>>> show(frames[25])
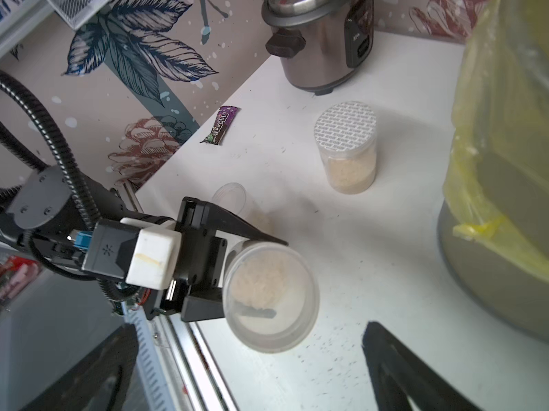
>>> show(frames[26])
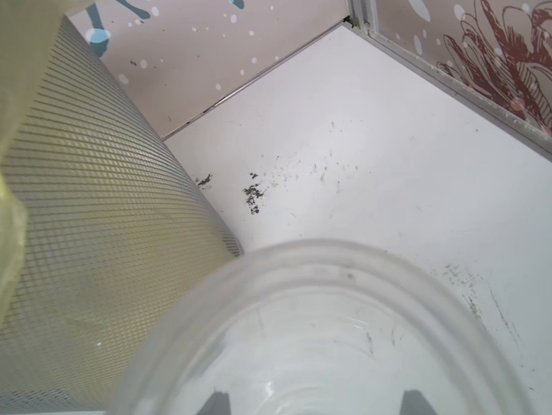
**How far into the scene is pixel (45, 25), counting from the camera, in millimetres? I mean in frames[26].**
149 millimetres

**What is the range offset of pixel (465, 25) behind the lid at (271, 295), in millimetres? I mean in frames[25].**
366 millimetres

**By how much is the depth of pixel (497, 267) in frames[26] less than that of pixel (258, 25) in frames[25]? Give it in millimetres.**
429 millimetres

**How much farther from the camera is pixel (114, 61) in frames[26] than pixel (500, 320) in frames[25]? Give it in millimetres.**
222 millimetres

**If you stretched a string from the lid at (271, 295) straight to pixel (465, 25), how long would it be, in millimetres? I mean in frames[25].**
650 millimetres

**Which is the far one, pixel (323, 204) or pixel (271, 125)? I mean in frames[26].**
pixel (271, 125)

